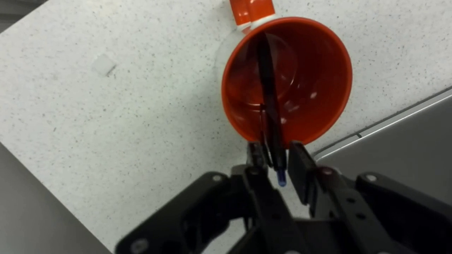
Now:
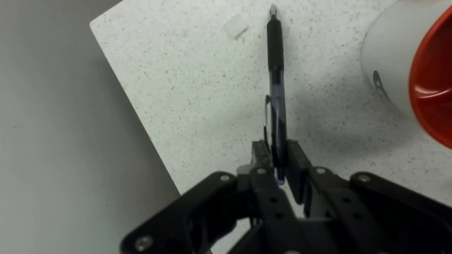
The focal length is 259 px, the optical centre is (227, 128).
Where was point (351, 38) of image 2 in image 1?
[205, 64]
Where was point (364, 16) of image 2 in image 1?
[210, 46]
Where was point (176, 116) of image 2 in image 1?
[65, 156]
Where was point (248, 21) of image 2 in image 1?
[115, 59]
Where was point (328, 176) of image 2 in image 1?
on the gripper
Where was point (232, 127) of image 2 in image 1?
[124, 155]
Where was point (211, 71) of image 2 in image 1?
[91, 107]
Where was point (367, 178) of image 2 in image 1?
on the gripper
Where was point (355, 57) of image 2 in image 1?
[213, 79]
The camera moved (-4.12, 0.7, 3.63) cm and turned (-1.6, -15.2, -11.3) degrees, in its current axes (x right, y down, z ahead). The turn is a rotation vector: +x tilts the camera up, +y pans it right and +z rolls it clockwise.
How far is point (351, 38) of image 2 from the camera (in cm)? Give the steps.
Match in image 1: (205, 64)
Lens distortion: small
With the camera's turn undone = (205, 64) rotated by (1.6, 15.2, 11.3) degrees = (288, 59)
Shift in x = 288 − 351 = -63 px
Pixels from centre = 288 − 227 = 61 px
Depth = (focal length × move right − pixels from centre × move ahead) ÷ shift = (259 × (-4.12) − 61 × 3.63) ÷ (-63) = (-1067.08 − 221.43) ÷ (-63) = -1288.51 ÷ (-63) = 20.5 cm
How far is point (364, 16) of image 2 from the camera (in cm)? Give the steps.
Match in image 1: (210, 46)
Lens distortion: small
With the camera's turn undone = (210, 46) rotated by (1.6, 15.2, 11.3) degrees = (297, 41)
Shift in x = 297 − 364 = -67 px
Pixels from centre = 297 − 227 = 70 px
Depth = (focal length × move right − pixels from centre × move ahead) ÷ shift = (259 × (-4.12) − 70 × 3.63) ÷ (-67) = (-1067.08 − 254.1) ÷ (-67) = -1321.18 ÷ (-67) = 19.7 cm
